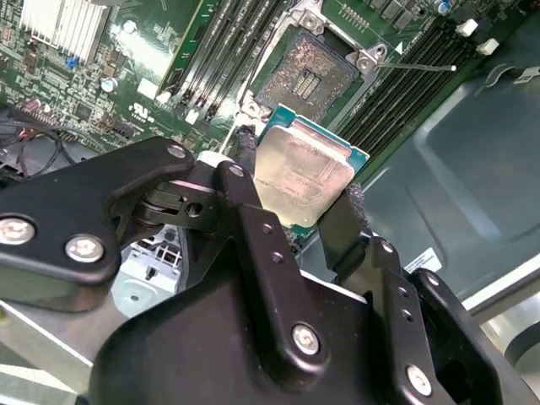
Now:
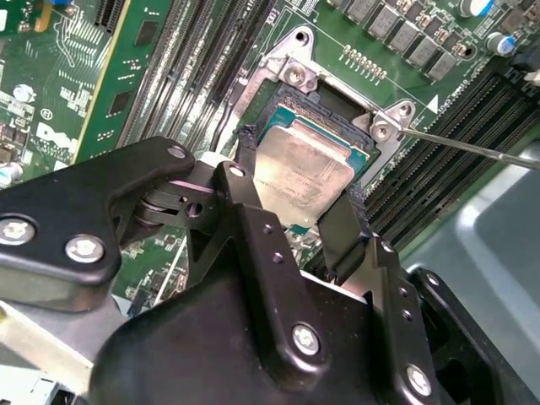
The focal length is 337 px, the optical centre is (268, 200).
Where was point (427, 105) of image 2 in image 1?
[395, 48]
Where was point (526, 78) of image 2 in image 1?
[455, 29]
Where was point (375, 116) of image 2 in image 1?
[360, 53]
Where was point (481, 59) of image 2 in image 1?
[430, 17]
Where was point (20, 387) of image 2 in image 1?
hidden
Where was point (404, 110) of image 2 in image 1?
[380, 52]
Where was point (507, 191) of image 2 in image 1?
[448, 113]
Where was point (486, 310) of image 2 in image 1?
[425, 182]
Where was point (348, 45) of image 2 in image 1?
[344, 4]
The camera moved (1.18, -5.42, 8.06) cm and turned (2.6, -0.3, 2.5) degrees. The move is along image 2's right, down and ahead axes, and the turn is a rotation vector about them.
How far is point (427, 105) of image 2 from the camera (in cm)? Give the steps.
In image 1: (395, 48)
Lens distortion: small
With the camera's turn undone = (395, 48) rotated by (-2.6, 0.3, -2.5) degrees = (388, 60)
Shift in y = 60 - 105 = -45 px
Pixels from centre = 60 - 200 = -140 px
Depth = (focal length * move down - pixels from centre * move ahead) / shift = (337 * (-5.42) - (-140) * 8.06) / (-45) = (-1826.54 - (-1128.4)) / (-45) = -698.14 / (-45) = 15.5 cm
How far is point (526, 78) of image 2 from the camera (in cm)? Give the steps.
In image 1: (455, 29)
Lens distortion: small
With the camera's turn undone = (455, 29) rotated by (-2.6, 0.3, -2.5) degrees = (446, 40)
Shift in x = 446 - 526 = -80 px
Pixels from centre = 446 - 268 = 178 px
Depth = (focal length * move right - pixels from centre * move ahead) / shift = (337 * 1.18 - 178 * 8.06) / (-80) = (397.66 - 1434.68) / (-80) = -1037.02 / (-80) = 13.0 cm
